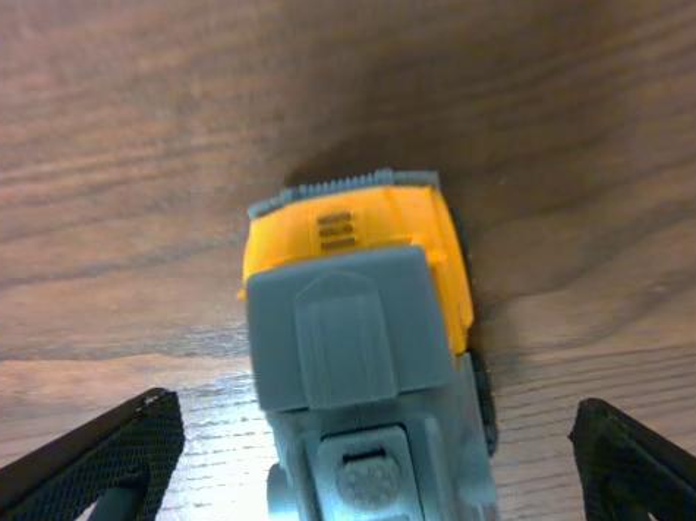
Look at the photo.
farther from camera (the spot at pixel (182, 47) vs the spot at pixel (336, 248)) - the spot at pixel (182, 47)
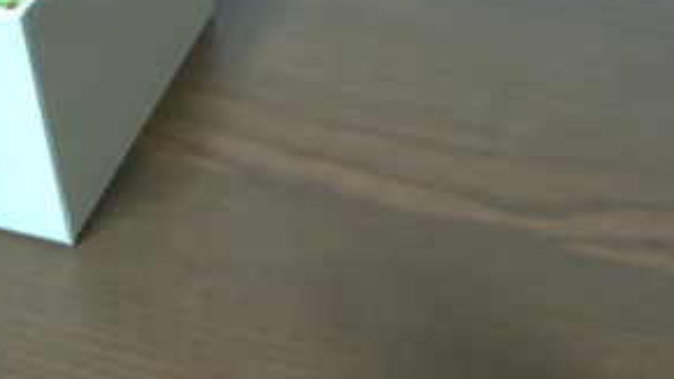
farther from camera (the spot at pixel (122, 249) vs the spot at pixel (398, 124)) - the spot at pixel (398, 124)
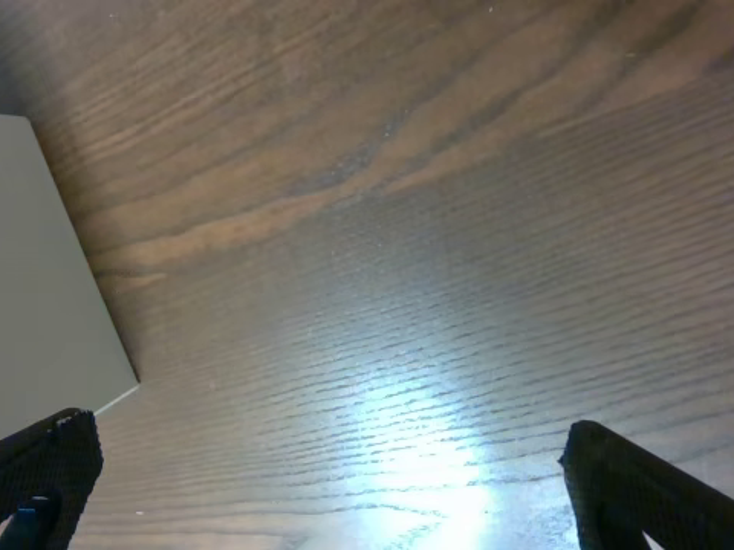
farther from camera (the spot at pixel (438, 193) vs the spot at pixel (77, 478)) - the spot at pixel (438, 193)
